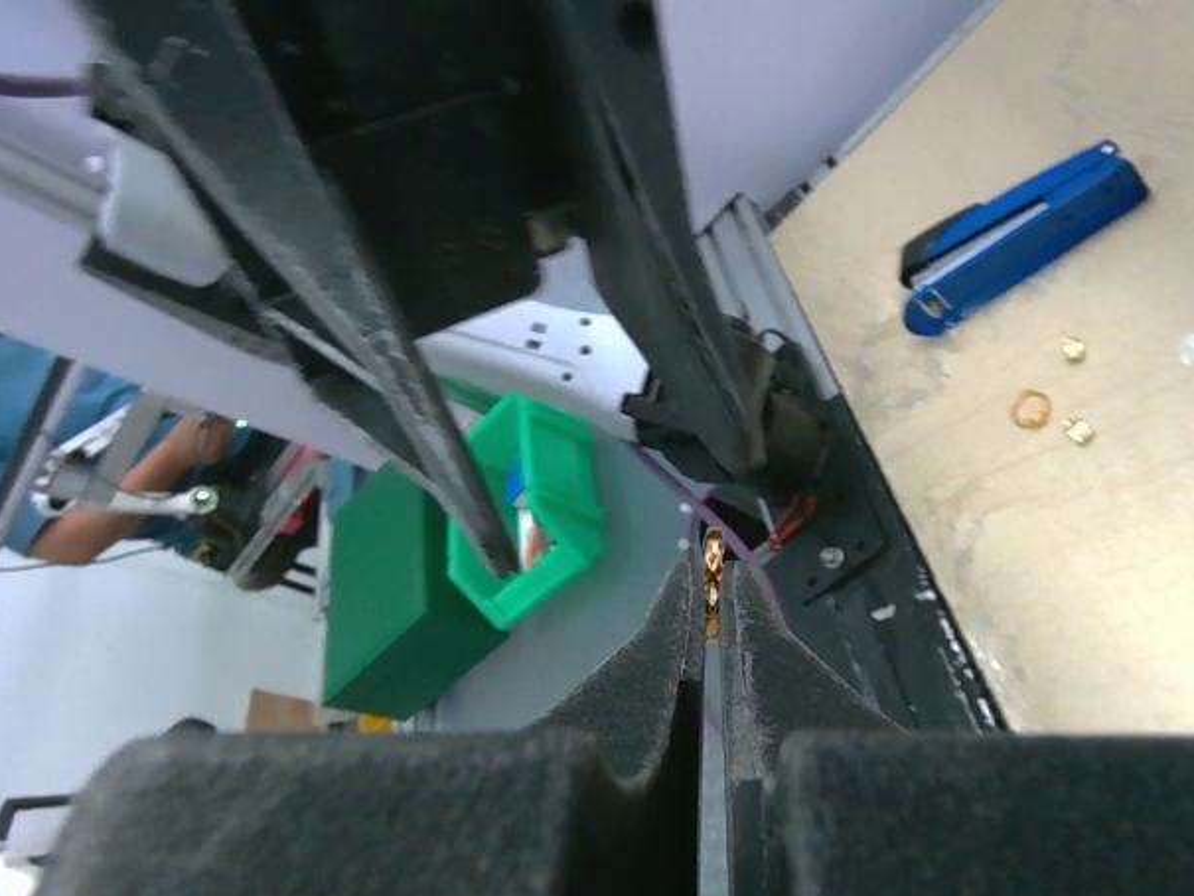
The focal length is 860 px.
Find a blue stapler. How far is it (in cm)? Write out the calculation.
Position in the image: (970, 257)
Edges: (990, 202), (1036, 271)
Size in pixels = √((1036 - 990)² + (271 - 202)²) = 83 px
Physical size ≈ 5.0 cm
Depth = focal length × physical size / size in pixels = 860 × 5.0 / 83 = 51.8 cm
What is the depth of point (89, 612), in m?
2.31
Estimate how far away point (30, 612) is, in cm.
221.8
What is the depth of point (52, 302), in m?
0.72
